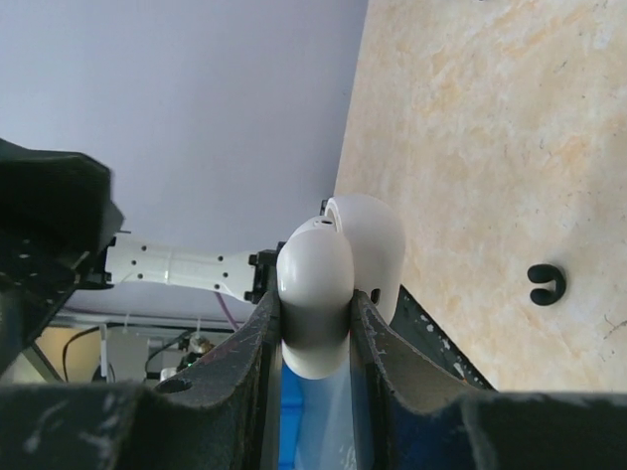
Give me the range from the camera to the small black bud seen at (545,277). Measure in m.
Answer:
0.263 meters
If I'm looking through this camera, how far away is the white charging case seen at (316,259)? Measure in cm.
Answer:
12.4 centimeters
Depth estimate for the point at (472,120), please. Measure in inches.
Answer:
14.9 inches
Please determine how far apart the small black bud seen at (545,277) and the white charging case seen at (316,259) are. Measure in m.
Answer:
0.202 meters
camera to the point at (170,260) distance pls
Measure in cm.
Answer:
55.1 centimeters
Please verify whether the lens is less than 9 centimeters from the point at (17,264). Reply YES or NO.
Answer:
NO
